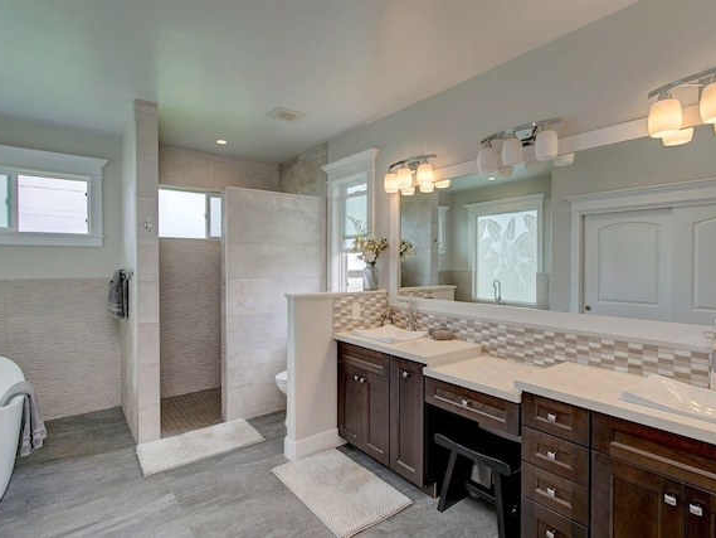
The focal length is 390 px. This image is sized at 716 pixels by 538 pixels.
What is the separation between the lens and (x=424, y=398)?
7.50 ft

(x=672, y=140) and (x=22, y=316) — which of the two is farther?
(x=22, y=316)

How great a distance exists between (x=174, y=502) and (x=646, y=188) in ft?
10.3

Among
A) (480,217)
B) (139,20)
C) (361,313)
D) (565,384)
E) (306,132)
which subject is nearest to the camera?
(565,384)

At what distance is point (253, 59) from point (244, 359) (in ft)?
8.19

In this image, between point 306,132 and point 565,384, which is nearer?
point 565,384

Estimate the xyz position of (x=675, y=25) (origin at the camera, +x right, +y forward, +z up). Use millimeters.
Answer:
(1451, 1738, 1110)

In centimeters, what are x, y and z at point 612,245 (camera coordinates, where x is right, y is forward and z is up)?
(132, 198, 12)

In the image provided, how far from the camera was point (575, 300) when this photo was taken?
2097mm

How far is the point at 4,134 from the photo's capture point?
11.2ft

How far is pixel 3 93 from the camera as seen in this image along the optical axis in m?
2.95

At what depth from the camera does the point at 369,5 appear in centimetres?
189

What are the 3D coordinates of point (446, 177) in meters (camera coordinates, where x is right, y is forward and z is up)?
(0.64, 2.78, 0.66)

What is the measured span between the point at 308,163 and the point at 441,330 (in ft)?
8.34

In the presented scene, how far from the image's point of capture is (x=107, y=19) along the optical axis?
204 centimetres

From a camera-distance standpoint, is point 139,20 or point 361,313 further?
point 361,313

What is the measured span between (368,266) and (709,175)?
7.45ft

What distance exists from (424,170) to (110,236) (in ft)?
10.3

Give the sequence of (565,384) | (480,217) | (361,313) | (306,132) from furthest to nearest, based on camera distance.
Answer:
(306,132), (361,313), (480,217), (565,384)

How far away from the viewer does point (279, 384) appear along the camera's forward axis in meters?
3.43

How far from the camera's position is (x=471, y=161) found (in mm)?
2609

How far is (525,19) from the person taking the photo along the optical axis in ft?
6.51

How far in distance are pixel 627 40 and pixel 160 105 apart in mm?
3185
